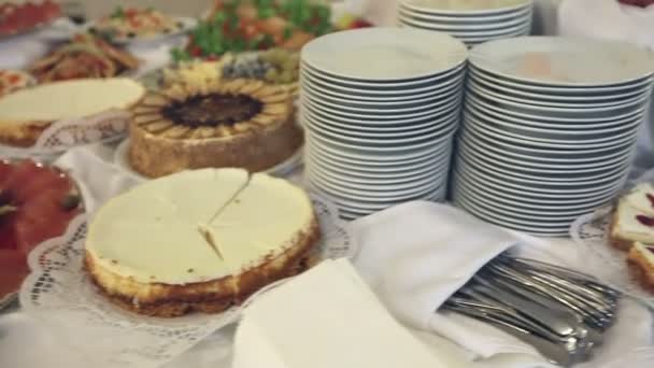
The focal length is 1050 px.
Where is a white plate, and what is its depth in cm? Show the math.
Pixel: (275, 170)
Endpoints: (114, 161), (301, 164)
Size in pixels = √((301 − 114)² + (164 − 161)²) = 187 px
Actual size ≈ 28.0 cm
Distance = focal length × actual size / size in pixels = 1050 × 28.0 / 187 = 157.2 cm
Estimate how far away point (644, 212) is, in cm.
128.7
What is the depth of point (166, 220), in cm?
131.6
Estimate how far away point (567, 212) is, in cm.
133.2
